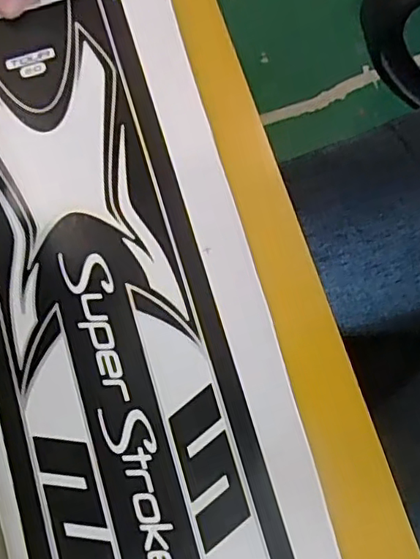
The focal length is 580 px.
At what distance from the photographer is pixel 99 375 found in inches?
9.11

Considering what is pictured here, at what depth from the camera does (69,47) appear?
27.9 cm

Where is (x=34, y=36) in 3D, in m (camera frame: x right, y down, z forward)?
(-0.078, -0.106, 0.285)

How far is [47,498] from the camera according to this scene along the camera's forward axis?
0.712ft

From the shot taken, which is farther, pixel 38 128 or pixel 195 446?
pixel 38 128

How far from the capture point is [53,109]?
270mm

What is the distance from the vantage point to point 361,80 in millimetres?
1199

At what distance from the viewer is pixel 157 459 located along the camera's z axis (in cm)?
21.9

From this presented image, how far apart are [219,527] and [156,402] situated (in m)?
0.054

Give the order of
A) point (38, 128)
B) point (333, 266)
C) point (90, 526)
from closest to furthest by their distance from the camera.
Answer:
point (90, 526)
point (38, 128)
point (333, 266)

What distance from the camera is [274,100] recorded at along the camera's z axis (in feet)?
3.903

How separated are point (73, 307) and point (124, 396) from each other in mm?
42

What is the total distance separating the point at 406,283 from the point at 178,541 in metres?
0.328

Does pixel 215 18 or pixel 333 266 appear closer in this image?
pixel 333 266

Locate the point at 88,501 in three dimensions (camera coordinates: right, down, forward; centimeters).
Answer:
(-4.6, 8.5, 21.6)

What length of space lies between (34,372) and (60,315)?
2.5 cm

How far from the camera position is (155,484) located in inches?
8.51

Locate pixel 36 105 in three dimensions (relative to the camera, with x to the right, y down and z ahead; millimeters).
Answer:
(-75, -74, 272)

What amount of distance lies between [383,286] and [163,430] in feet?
0.984

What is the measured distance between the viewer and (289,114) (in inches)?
47.19

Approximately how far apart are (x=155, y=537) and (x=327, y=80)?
1.130 m

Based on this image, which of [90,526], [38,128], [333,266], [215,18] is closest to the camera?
[90,526]

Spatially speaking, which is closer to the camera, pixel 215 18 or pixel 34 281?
pixel 34 281
